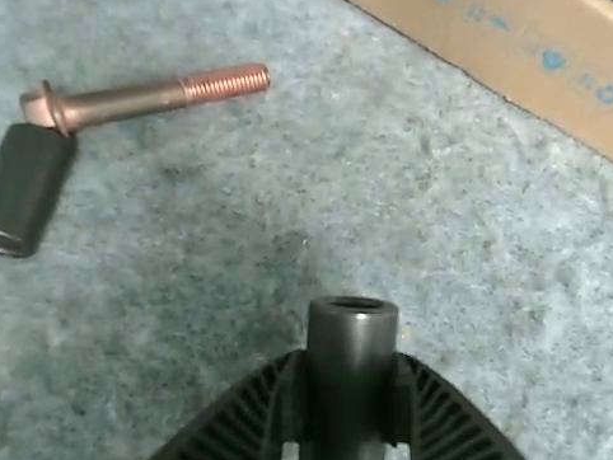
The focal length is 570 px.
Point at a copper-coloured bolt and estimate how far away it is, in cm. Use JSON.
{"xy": [71, 113], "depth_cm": 16.4}
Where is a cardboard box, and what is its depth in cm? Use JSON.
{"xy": [588, 64], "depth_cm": 19.0}
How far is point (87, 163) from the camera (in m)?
0.172
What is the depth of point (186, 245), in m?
0.169
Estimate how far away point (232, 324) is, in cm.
16.3
